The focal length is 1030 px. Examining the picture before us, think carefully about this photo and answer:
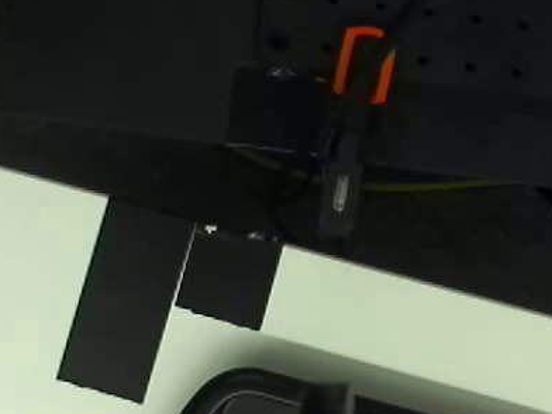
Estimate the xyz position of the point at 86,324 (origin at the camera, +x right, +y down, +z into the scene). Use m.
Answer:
(-0.105, 0.067, 0.599)

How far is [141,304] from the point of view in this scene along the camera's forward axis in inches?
23.51

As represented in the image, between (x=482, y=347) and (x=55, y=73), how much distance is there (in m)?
0.280

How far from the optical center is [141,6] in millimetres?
586

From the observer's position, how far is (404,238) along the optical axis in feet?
4.667

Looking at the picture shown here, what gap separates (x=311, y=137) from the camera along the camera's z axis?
57.7 centimetres

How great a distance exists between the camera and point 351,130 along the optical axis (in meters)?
0.531

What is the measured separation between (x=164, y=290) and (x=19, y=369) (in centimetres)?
9.2

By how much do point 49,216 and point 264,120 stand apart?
0.132 meters

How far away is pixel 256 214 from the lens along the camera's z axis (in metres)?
1.420

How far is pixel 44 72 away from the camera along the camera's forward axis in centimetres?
59.3

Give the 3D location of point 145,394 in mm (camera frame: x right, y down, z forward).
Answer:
(-73, 107, 596)

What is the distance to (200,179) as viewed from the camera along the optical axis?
56.29 inches

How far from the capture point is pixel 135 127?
0.589 meters

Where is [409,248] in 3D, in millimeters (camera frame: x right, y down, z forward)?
(185, 58, 1422)
